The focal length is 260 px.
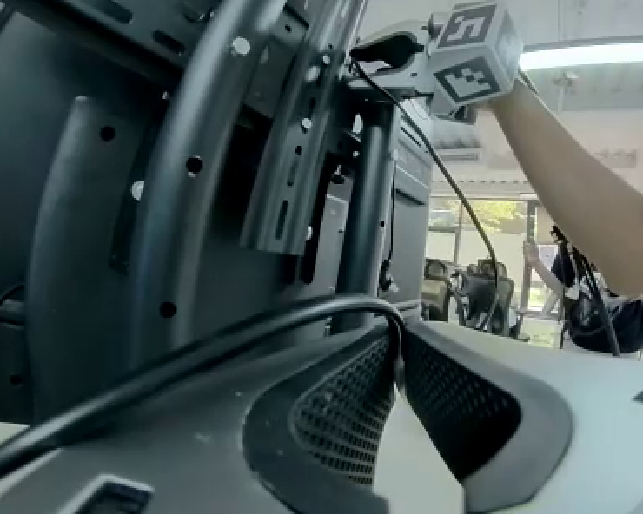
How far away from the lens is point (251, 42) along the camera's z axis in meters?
0.165

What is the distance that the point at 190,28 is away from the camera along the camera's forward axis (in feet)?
0.547

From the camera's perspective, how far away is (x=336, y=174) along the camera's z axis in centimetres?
33.3

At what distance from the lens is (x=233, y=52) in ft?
0.524

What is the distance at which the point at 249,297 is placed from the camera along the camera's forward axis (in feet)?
1.052

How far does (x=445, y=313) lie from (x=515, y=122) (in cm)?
198.0

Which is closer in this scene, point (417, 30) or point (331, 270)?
point (417, 30)

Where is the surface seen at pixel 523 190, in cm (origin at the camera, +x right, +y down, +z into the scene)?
(422.0, -124.4, 430.1)

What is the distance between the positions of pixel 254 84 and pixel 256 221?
131mm

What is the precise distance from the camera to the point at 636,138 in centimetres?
158.9

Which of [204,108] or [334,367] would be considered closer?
[334,367]

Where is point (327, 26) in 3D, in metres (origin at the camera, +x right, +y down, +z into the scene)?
(-0.010, -0.276, 0.246)

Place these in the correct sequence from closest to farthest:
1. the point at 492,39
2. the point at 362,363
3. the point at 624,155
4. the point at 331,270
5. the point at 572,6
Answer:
the point at 362,363, the point at 492,39, the point at 331,270, the point at 572,6, the point at 624,155

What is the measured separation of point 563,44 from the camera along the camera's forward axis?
2.452ft

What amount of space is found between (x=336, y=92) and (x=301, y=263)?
0.225m

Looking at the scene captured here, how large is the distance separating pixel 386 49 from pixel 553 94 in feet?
9.031

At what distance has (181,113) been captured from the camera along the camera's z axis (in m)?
0.155

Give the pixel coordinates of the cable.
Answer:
(162, 384)
